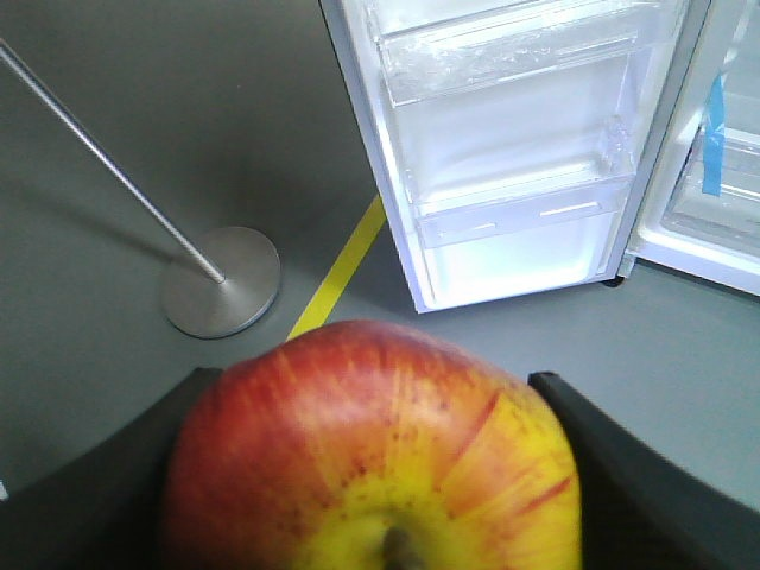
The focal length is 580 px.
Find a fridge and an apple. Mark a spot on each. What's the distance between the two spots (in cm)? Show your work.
Fridge: pixel (542, 135), depth ≈ 74.5 cm
Apple: pixel (365, 445), depth ≈ 8.4 cm
Gap in the image plane ≈ 28.1 cm
Depth gap = 74.5 - 8.4 = 66.1 cm
Total distance = √(gap in the image plane² + depth gap²) = √(28.1² + 66.1²) = 71.8 cm
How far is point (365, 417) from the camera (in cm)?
8.5
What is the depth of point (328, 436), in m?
0.08
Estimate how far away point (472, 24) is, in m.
0.52
